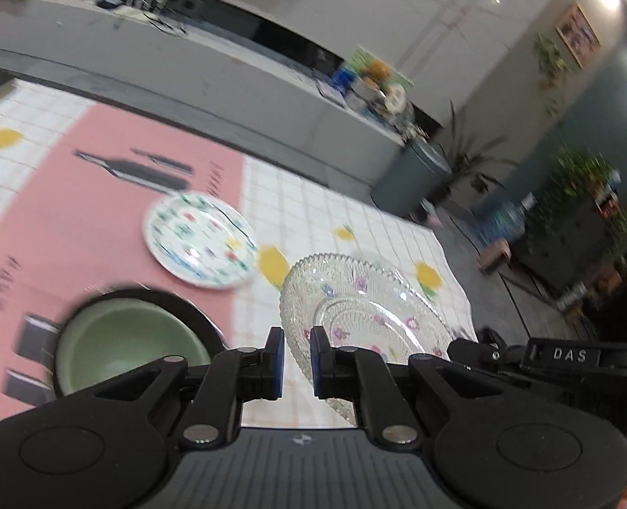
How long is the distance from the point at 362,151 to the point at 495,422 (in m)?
1.749

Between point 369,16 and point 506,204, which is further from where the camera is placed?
point 506,204

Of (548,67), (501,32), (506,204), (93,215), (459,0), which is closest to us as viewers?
(93,215)

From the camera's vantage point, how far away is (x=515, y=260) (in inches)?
100.16

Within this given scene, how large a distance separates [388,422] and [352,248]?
1.706 ft

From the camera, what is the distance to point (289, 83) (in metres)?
1.395

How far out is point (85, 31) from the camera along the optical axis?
99.8cm

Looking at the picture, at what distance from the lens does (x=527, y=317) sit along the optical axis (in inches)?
84.68

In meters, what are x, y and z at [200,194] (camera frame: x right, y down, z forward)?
(-0.159, -0.086, 0.455)

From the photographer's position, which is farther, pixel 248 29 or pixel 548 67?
pixel 548 67

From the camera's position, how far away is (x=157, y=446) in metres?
0.051

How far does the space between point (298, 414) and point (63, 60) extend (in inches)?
68.34

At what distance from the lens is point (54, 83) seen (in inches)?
38.47

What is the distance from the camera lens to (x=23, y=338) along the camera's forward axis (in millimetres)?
208

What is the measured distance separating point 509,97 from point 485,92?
0.641ft

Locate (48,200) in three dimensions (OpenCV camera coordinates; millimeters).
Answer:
(-308, -64, 302)

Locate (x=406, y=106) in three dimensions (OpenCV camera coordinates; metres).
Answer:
(0.534, -0.840, 1.750)

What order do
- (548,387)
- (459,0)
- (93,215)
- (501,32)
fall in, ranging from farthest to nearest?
(501,32) → (459,0) → (93,215) → (548,387)

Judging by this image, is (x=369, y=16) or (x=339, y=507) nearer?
(x=339, y=507)

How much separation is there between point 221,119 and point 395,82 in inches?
37.09

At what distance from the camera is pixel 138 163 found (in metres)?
0.423

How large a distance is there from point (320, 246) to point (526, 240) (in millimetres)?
2571

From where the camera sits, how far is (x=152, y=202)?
0.395 metres
